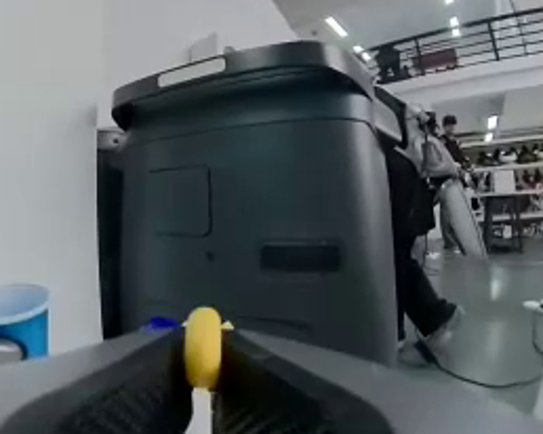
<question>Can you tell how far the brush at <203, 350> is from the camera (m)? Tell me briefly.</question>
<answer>I'd estimate 0.10m.</answer>
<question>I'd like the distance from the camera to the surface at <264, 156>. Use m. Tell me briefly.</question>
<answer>Its depth is about 0.50m.</answer>
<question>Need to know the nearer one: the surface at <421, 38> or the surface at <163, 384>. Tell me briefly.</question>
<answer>The surface at <163, 384>, I think.</answer>
